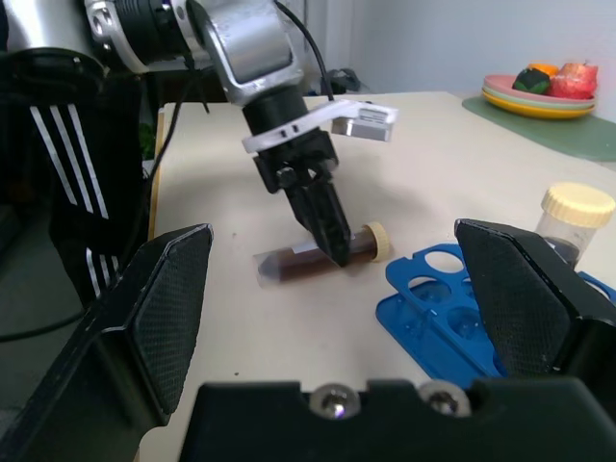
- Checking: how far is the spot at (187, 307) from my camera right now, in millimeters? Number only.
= 82
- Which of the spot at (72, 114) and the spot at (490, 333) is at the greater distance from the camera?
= spot at (72, 114)
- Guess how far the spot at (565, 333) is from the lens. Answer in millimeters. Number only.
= 62
